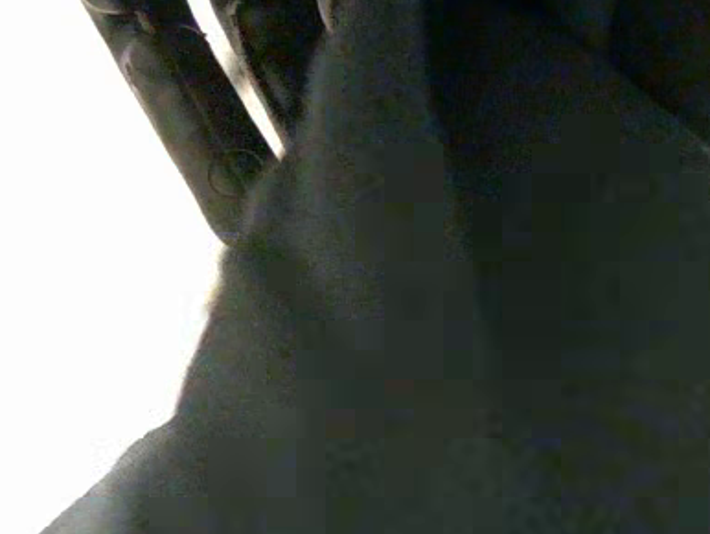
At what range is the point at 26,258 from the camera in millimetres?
788

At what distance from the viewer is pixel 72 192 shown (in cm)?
80.7

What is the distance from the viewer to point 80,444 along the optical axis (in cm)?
59.4

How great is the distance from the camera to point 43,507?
0.493m
